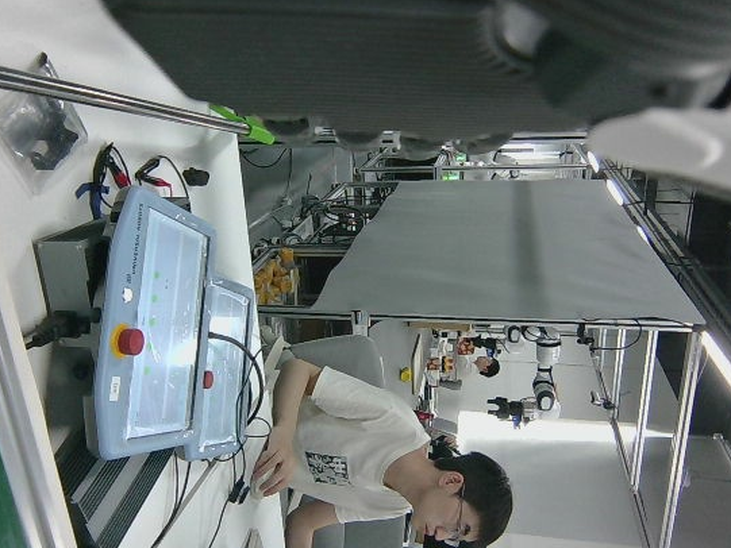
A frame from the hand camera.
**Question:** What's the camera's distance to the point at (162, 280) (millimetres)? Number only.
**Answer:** 752

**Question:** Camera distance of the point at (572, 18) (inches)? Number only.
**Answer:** 2.8

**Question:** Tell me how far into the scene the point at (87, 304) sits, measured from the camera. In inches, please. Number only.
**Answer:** 26.0

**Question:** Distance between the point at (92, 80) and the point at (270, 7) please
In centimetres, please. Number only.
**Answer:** 75.9

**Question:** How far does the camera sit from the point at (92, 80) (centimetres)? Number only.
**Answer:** 74.3

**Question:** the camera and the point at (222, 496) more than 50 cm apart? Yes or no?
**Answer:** yes

